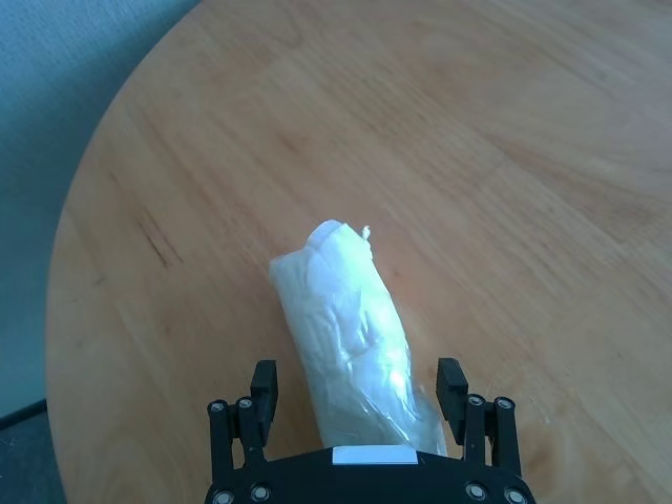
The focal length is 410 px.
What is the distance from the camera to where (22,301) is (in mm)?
617

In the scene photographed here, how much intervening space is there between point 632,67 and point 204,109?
0.273 meters

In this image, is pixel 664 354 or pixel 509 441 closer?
pixel 509 441

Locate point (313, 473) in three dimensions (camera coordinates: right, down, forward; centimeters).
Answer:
(-0.5, 5.7, 10.7)

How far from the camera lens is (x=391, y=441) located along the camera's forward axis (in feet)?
0.479

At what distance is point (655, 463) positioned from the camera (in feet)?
0.544

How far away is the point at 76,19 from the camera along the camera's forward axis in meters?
0.339

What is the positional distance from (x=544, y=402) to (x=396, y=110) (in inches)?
7.19

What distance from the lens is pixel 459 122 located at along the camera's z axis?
0.249 metres

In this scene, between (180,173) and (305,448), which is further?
(180,173)

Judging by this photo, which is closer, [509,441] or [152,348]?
[509,441]

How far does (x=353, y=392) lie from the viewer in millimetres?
149

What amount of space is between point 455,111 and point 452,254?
9.7 centimetres

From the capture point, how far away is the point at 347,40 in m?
0.291

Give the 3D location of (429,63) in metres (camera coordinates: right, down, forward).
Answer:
(0.066, -0.128, 0.272)

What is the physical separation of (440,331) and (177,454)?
136 mm

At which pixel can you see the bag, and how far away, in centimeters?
[352, 336], 15.5 centimeters

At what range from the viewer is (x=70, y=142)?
428 millimetres
